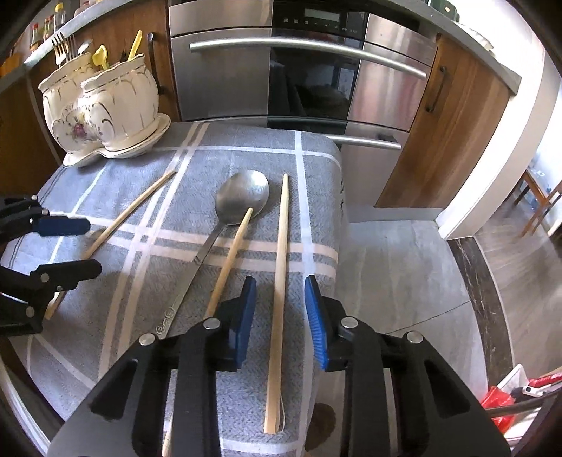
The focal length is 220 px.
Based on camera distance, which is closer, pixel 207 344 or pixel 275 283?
pixel 207 344

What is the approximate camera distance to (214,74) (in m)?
0.345

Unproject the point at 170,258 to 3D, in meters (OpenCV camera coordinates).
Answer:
(-0.076, 0.020, 0.139)

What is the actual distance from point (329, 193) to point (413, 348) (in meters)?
0.147

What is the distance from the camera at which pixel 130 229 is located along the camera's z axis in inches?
5.95

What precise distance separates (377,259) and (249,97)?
0.671 meters

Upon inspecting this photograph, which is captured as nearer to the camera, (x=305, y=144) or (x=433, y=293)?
(x=305, y=144)

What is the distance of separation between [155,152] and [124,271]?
155mm

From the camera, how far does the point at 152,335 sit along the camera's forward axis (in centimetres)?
6.5

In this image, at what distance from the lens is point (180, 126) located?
24.5cm

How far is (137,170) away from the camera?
19.6cm

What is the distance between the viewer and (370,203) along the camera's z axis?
71.9 centimetres

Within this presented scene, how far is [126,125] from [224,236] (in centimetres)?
16.7

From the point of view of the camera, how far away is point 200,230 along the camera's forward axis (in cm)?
15.4

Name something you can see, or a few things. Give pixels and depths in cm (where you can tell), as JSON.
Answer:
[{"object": "steel oven", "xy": [309, 70], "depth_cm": 35.9}, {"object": "grey floor", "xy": [403, 266], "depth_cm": 72.0}, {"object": "red bag", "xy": [498, 404]}, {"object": "grey-blue checked cloth", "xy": [147, 288], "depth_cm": 12.4}, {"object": "metal spoon", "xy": [242, 195], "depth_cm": 16.0}]

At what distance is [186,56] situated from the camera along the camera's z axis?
0.977ft

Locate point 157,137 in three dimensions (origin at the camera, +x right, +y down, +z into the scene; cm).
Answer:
(-13.6, -10.5, 20.0)

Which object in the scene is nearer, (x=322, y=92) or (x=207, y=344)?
(x=207, y=344)
